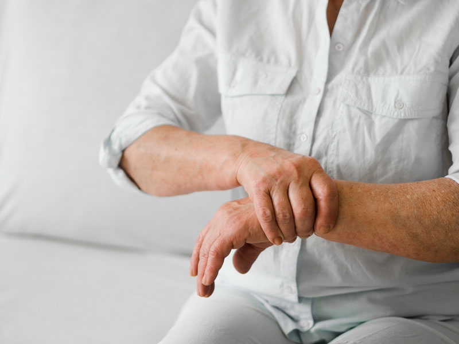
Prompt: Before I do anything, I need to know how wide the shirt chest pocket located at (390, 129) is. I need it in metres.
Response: 0.132 m.

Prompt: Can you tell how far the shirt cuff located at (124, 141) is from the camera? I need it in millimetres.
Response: 912 mm.

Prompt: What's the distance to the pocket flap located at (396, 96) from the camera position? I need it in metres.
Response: 0.822 m.

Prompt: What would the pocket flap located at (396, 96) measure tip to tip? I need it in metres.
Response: 0.119 m.

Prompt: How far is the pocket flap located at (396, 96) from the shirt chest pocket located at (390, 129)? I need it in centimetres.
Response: 4.1 cm.

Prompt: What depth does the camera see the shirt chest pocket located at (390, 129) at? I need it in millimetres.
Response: 814 mm.

